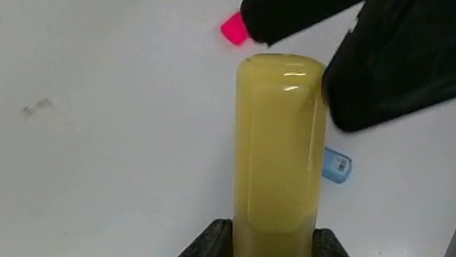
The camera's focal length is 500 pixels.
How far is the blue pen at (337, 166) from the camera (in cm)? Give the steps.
Real size ~ 3.0 cm
Opposite edges: (337, 152), (337, 183)
Size in the image = 183 - 152 = 31 px
Depth = focal length * real size / size in the image = 500 * 3.0 / 31 = 48.4 cm
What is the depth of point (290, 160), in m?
0.13
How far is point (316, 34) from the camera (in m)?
0.52
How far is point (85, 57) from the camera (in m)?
0.44
